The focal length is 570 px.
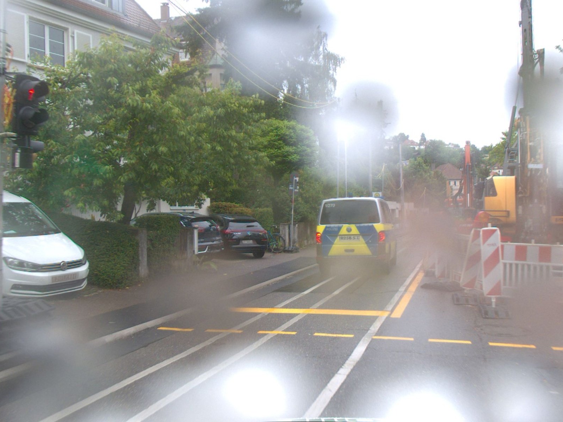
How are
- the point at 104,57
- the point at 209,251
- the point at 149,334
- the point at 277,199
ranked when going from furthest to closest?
1. the point at 277,199
2. the point at 209,251
3. the point at 104,57
4. the point at 149,334

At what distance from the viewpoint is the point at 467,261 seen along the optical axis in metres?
9.80

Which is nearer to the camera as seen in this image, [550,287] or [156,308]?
[156,308]

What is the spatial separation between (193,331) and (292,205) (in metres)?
17.4

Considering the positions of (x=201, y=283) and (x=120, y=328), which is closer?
(x=120, y=328)

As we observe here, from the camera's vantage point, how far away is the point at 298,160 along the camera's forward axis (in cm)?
2601

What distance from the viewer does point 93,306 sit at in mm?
9787

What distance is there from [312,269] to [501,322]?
8.59 meters

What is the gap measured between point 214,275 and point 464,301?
679 cm

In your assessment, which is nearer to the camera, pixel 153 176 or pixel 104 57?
pixel 104 57

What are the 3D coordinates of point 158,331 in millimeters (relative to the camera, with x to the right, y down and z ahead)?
(-1667, 1554, 7774)

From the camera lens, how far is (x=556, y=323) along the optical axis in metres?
8.51

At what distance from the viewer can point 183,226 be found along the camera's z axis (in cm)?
1428

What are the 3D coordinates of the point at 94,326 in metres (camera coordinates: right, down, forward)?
(-2.58, 1.52, 7.97)

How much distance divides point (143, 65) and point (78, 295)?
4.53m

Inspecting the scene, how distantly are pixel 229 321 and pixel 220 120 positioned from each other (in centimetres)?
609

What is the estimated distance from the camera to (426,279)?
13.1m

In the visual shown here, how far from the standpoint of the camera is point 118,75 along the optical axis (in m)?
11.5

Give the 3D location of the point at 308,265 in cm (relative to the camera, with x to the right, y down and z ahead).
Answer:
(81, 158, 1724)

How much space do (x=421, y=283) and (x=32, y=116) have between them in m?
8.67

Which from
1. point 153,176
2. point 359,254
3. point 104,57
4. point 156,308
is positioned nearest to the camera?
point 156,308

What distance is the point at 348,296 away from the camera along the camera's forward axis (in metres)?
10.8

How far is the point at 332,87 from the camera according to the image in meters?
44.5
